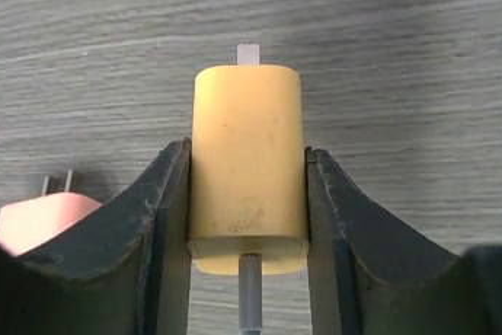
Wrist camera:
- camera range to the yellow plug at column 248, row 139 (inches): 5.0
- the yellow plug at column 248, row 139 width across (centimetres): 2.5
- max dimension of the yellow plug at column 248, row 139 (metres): 0.052
